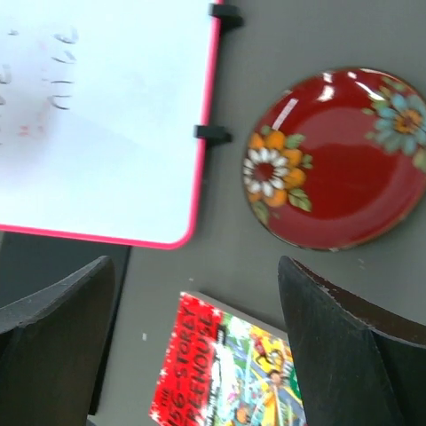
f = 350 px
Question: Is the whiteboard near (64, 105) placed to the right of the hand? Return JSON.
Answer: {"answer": false}

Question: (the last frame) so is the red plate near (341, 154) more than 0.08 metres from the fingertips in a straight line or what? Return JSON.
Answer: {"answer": true}

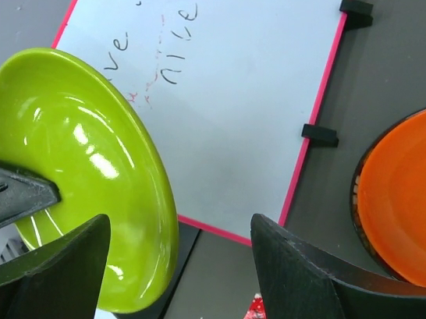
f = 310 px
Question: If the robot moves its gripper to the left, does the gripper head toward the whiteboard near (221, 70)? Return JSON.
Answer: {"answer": false}

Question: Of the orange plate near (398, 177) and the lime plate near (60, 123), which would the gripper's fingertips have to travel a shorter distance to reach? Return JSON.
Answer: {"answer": "lime plate"}

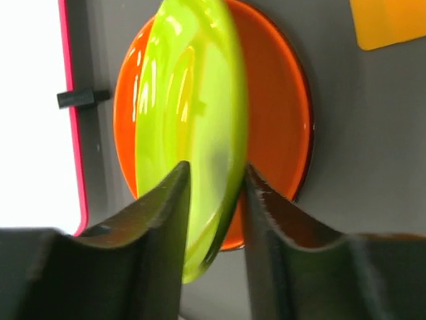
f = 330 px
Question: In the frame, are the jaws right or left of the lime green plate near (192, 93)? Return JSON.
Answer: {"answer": "right"}

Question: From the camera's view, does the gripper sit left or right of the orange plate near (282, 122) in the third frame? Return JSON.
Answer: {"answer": "left"}

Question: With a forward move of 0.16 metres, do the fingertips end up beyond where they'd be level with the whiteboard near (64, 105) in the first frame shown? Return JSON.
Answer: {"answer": false}

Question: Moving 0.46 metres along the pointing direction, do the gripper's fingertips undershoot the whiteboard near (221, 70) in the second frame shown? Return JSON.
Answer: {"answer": false}

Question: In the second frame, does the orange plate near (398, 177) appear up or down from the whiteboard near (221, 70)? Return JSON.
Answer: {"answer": "down"}

